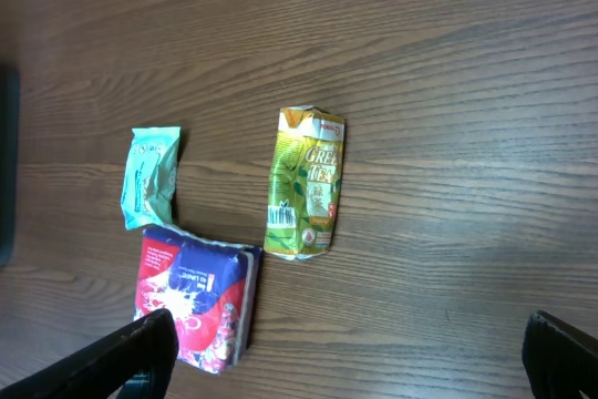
(1) remaining end effector advance to the green packet located at [305, 171]?
Solution: 0.233 meters
(2) remaining end effector advance to the teal packet located at [150, 170]?
Solution: 0.322 meters
(3) Align with the teal packet located at [150, 170]: left or right?
Solution: left
(4) To center the gripper on the green packet located at [305, 171], go left or right?
Solution: left
